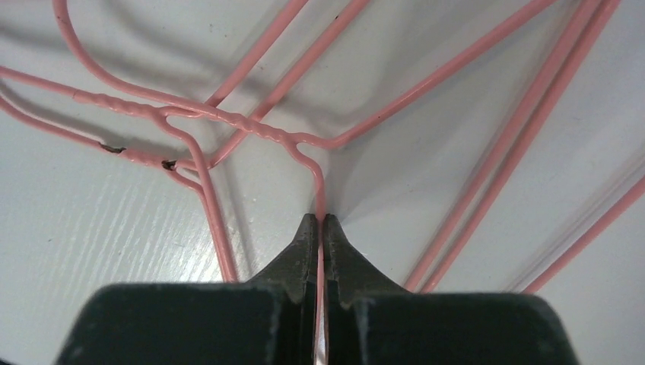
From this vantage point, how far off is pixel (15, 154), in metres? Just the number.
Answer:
0.150
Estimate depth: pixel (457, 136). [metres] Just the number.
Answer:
0.131
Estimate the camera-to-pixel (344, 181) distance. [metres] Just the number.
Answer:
0.143
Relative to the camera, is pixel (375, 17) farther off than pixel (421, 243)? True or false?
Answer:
false
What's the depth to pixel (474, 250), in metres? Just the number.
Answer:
0.153
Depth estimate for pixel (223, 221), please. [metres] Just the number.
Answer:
0.157
